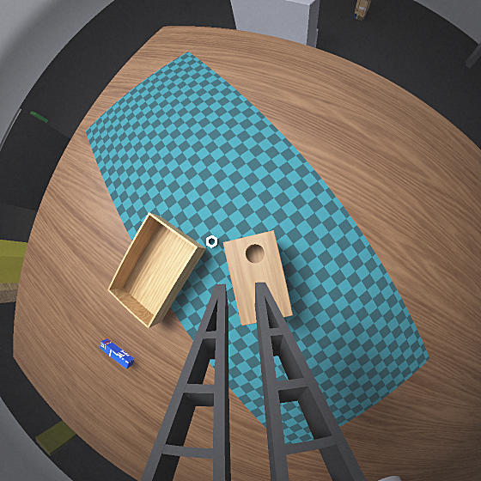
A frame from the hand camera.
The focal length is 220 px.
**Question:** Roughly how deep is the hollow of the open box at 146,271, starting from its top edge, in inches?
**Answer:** 1.2

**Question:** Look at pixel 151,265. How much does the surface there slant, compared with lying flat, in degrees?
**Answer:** 0

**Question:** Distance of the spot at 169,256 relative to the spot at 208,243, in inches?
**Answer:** 2.1

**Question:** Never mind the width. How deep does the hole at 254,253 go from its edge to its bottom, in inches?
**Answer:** 0.5

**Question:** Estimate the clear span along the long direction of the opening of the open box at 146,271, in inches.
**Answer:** 4.3

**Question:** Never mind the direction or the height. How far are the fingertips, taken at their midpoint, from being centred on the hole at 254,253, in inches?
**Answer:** 0.9

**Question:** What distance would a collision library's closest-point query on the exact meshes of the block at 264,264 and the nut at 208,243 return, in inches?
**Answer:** 0.7

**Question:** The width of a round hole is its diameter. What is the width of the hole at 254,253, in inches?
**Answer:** 0.7

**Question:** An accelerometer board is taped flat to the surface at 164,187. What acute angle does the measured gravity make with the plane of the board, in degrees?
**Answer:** 90

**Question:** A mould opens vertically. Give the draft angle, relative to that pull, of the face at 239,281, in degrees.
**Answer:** 90

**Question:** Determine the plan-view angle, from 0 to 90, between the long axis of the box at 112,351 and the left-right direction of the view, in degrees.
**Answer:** 24

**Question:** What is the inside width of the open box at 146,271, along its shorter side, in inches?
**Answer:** 2.7

